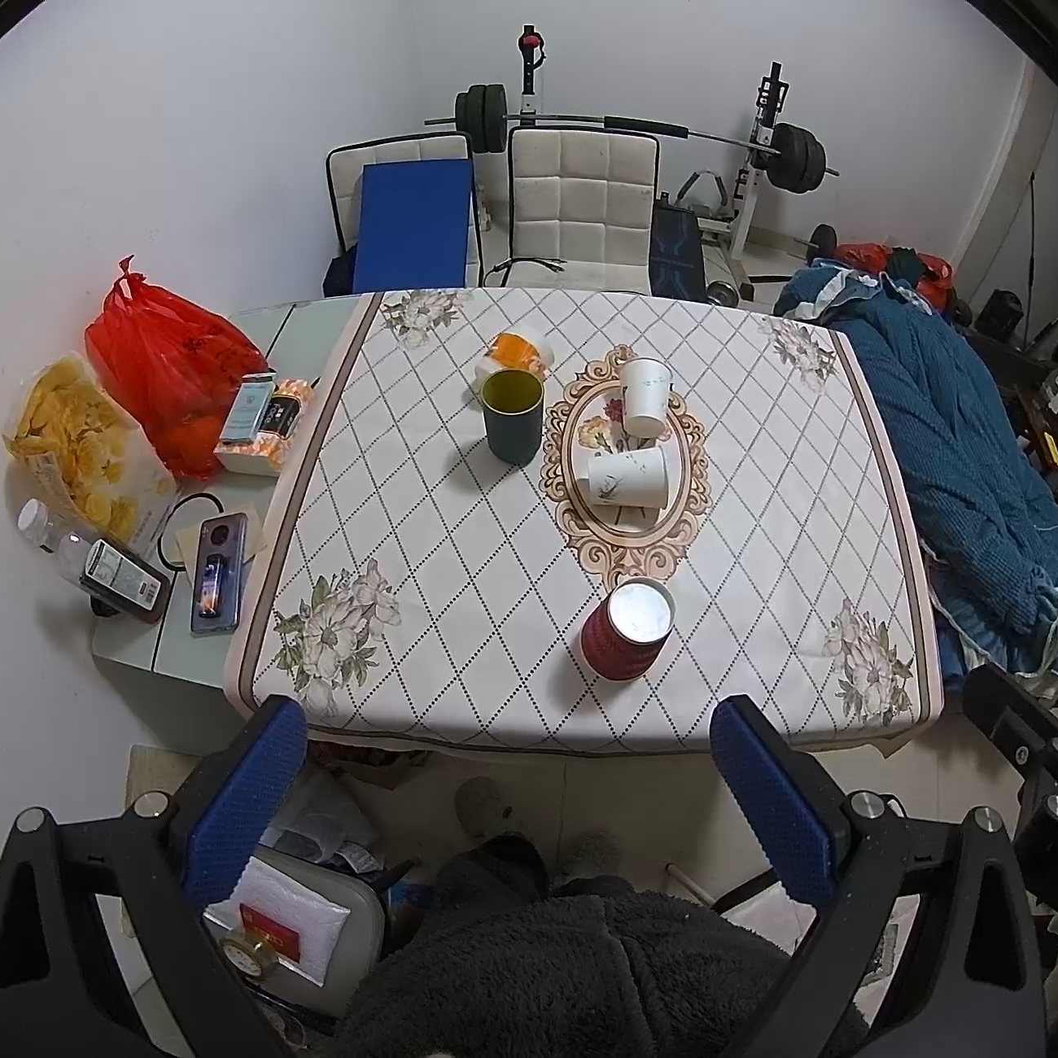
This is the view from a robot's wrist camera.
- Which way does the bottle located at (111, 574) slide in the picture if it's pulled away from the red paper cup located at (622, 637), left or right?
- Left.
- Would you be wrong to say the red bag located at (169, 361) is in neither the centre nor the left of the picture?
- Yes.
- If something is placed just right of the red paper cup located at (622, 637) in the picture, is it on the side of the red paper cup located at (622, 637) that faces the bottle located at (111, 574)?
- No.
